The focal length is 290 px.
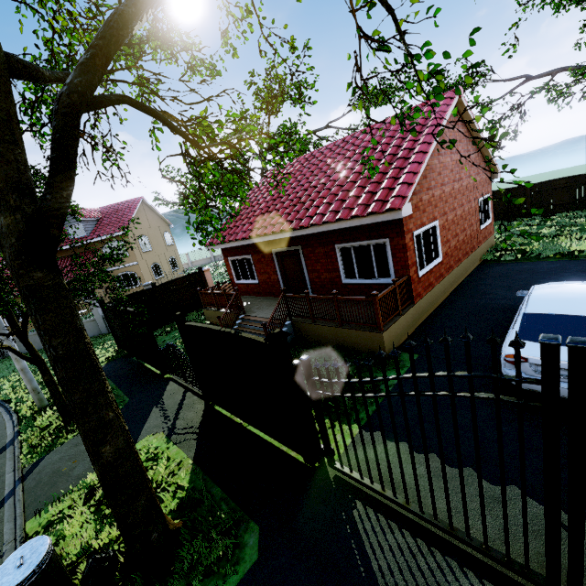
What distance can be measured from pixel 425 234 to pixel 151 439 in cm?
971

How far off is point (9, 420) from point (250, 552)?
11.3 meters

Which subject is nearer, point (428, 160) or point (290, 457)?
point (290, 457)

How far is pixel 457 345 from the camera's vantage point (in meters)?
7.59

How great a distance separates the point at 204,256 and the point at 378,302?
205 ft

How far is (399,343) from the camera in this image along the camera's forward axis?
8.30 metres

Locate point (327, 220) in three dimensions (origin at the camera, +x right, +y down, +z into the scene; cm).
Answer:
(108, -229, 921)

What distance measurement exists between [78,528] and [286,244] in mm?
9752

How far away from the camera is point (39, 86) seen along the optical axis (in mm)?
6344

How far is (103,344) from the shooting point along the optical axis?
663 inches

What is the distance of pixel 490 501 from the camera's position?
4.00 m

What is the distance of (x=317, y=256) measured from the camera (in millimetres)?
10977

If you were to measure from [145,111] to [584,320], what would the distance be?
872 centimetres

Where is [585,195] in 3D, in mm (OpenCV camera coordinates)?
(17753, -5918, 17781)

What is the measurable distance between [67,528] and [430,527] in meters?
6.09

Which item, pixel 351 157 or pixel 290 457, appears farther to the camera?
pixel 351 157

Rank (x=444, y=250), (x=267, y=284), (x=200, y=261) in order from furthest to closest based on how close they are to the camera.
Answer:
(x=200, y=261)
(x=267, y=284)
(x=444, y=250)

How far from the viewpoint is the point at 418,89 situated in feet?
12.6

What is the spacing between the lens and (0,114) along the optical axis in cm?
309

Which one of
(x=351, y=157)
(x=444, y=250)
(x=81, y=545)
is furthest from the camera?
(x=351, y=157)

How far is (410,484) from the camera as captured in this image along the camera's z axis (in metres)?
4.50

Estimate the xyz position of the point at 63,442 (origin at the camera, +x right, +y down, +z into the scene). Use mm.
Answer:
(-6342, 4139, 8102)

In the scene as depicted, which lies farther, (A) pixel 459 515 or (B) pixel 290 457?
(B) pixel 290 457
